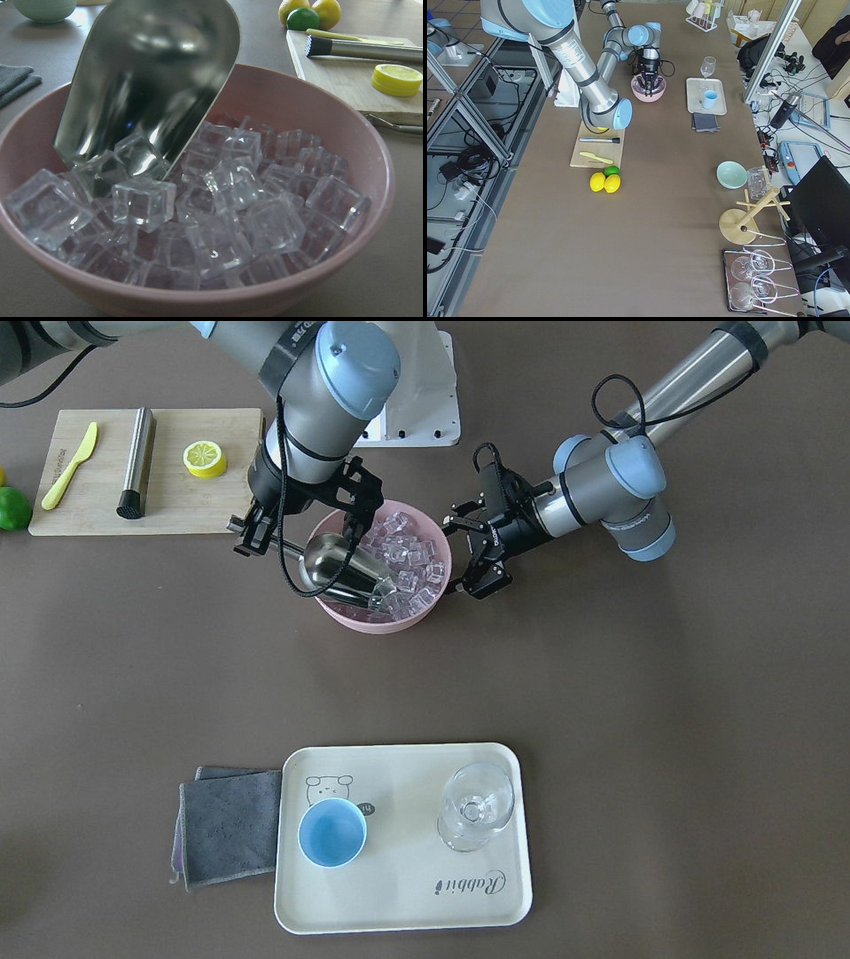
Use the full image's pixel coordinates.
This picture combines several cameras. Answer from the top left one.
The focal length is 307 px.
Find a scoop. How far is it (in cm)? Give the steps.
Pixel: (152, 72)
Endpoints: (71, 83), (225, 83)
Span in the image = 225 - 71 = 154 px
Actual span ≈ 9.8 cm
Depth = focal length * actual span / span in the image = 307 * 9.8 / 154 = 19.5 cm
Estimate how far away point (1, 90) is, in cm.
37.8
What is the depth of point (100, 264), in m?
0.143
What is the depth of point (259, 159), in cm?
20.8
